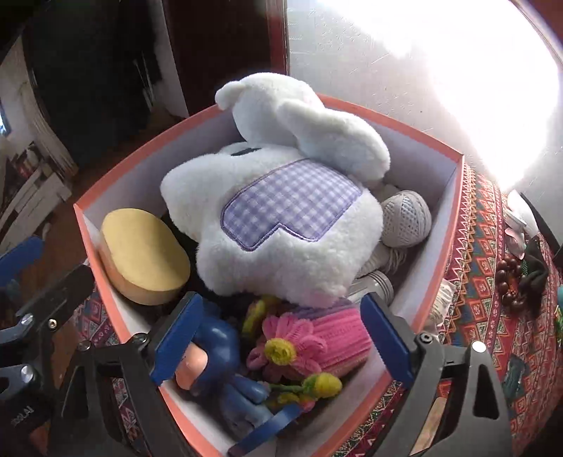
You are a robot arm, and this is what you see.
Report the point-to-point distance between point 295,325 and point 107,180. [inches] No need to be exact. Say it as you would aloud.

Ten inches.

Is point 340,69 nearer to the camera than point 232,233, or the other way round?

Point 232,233.

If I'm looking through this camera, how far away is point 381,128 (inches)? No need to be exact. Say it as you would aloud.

Nine inches.

